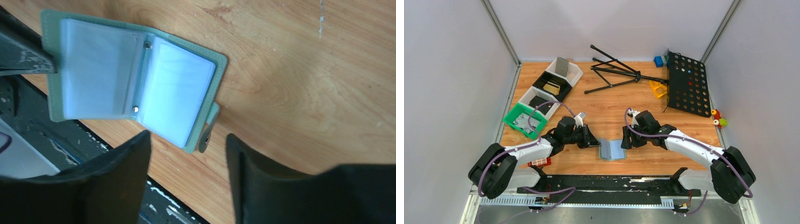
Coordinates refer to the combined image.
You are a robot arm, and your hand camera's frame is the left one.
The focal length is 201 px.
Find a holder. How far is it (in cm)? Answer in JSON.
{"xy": [135, 77], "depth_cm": 19.5}
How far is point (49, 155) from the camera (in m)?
0.340
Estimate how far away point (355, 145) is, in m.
0.146
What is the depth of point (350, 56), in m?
0.131
